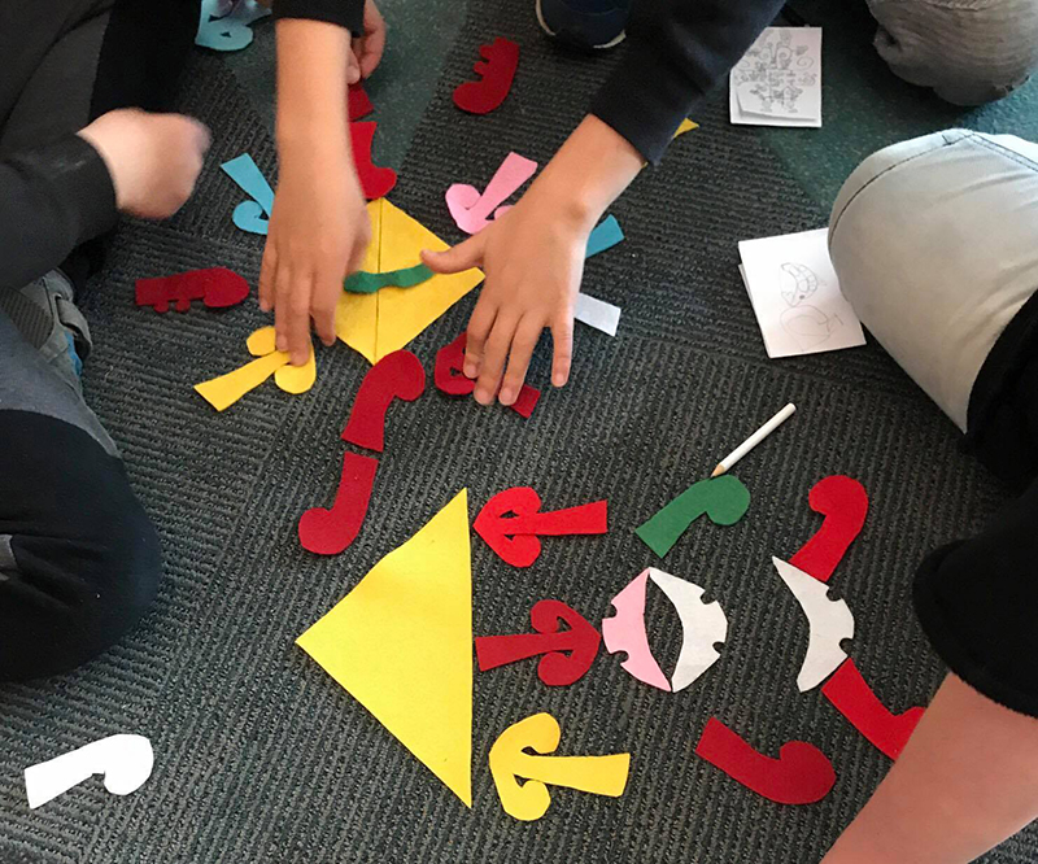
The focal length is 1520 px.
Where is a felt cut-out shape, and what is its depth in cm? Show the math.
Position in the image: (411, 645)
Opposite edges: (409, 541), (466, 806)
Apparent size = √((466 − 409)² + (806 − 541)²) = 271 px
Actual size ≈ 20.3 cm
Depth = focal length × actual size ÷ apparent size = 1520 × 20.3 ÷ 271 = 113.9 cm
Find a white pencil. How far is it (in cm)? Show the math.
Position in the image: (753, 440)
Opposite edges: (711, 476), (794, 405)
Apparent size = √((794 − 711)² + (476 − 405)²) = 109 px
Actual size ≈ 8.6 cm
Depth = focal length × actual size ÷ apparent size = 1520 × 8.6 ÷ 109 = 119.9 cm
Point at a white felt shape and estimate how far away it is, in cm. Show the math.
Position in the image: (819, 623)
Opposite edges: (801, 570), (829, 675)
Apparent size = √((829 − 801)² + (675 − 570)²) = 109 px
Actual size ≈ 8.1 cm
Depth = focal length × actual size ÷ apparent size = 1520 × 8.1 ÷ 109 = 113.0 cm
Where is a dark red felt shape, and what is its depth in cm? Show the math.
Position in the image: (766, 771)
Opposite edges: (698, 744), (832, 786)
Apparent size = √((832 − 698)² + (786 − 744)²) = 140 px
Actual size ≈ 10.1 cm
Depth = focal length × actual size ÷ apparent size = 1520 × 10.1 ÷ 140 = 109.7 cm
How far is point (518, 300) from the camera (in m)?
1.135
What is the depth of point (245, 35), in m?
1.369
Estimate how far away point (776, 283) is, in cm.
125.7
